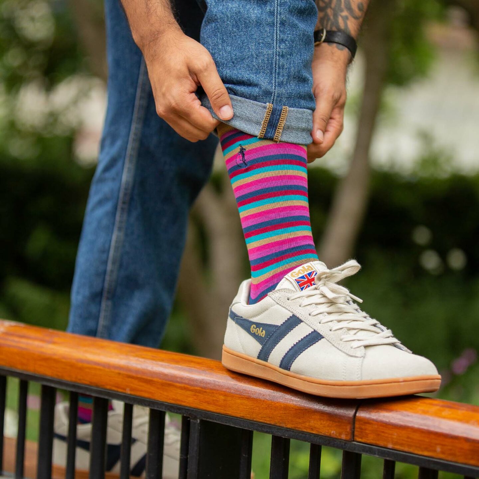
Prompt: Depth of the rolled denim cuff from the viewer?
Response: About 104.9 centimeters from the camera.

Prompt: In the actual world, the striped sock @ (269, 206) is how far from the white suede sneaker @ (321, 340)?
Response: About 19.1 centimeters.

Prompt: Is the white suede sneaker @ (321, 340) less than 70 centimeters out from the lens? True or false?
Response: false

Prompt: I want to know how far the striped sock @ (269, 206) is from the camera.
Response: The depth is 107.1 centimeters.

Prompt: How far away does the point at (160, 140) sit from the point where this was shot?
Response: The depth is 134.9 centimeters.

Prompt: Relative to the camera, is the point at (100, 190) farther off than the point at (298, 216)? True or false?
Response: true

